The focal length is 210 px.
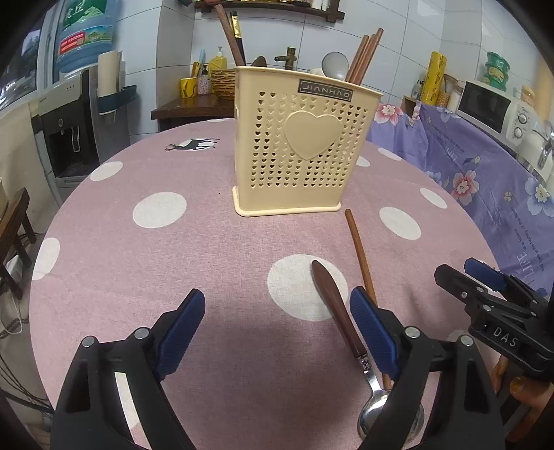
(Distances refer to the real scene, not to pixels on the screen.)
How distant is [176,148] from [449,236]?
0.512m

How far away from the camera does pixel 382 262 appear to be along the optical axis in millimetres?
207

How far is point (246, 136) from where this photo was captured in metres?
0.168

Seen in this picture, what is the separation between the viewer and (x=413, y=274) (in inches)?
7.87

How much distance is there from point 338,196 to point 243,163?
0.408ft

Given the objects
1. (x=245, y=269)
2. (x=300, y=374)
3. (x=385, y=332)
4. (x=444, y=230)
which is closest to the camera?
(x=385, y=332)

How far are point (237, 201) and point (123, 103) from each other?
707 mm

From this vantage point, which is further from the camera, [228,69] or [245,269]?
[228,69]

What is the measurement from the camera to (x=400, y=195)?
32.6cm

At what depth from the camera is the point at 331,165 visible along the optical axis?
8.42 inches

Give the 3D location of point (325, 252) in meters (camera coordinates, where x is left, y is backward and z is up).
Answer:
(-0.048, -0.208, -0.021)

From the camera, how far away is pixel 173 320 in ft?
0.252

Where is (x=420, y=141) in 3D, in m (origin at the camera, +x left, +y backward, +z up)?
(-0.646, -0.735, 0.410)

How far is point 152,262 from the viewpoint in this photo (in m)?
0.171

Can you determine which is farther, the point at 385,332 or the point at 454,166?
the point at 454,166

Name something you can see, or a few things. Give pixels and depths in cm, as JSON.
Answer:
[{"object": "cream utensil holder", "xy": [301, 142], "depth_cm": 18.3}, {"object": "spoon", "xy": [341, 315], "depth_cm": 15.1}, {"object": "counter", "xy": [173, 263], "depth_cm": 17.5}, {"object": "single chopstick", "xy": [360, 256], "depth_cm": 20.5}]

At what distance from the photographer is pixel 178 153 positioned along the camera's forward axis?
33.4 centimetres

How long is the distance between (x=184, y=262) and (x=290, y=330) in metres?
0.109
